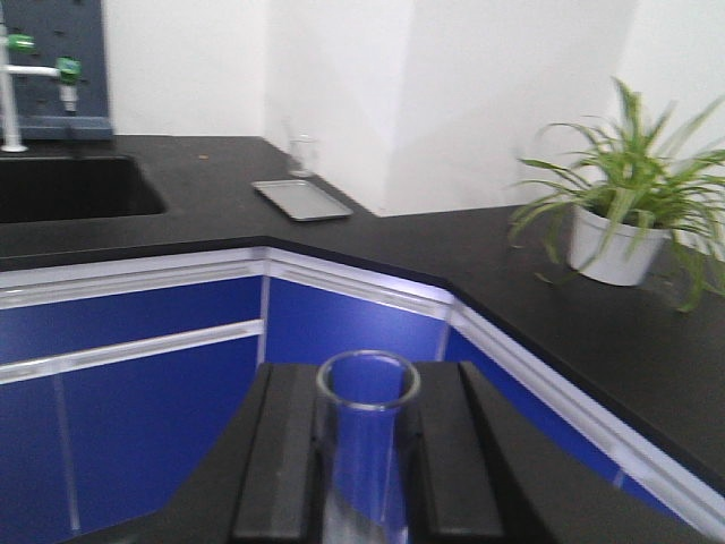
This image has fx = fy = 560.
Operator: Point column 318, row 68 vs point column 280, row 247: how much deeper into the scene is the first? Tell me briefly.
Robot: Roughly 0.33 m.
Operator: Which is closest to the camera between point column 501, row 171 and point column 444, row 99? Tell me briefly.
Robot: Point column 444, row 99, I think.
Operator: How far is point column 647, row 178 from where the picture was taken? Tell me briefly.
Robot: I'd estimate 1.05 m.
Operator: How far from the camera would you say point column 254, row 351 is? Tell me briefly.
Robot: 1.24 m from the camera.
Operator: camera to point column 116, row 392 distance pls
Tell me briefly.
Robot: 1.10 m.
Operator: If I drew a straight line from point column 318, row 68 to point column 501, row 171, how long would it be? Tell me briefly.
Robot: My estimate is 0.53 m.
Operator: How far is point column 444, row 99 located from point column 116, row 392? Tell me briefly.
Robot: Just about 0.91 m.
